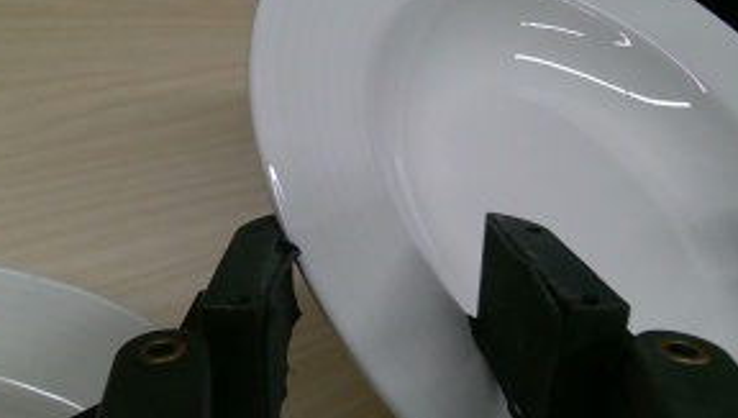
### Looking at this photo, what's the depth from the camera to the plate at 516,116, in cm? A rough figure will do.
18cm

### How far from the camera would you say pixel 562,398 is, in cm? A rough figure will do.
8cm

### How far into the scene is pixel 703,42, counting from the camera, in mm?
209mm

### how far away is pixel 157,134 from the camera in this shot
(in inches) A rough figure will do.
10in

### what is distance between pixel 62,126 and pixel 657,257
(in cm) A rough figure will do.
23cm

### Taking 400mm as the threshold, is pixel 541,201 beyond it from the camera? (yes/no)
no

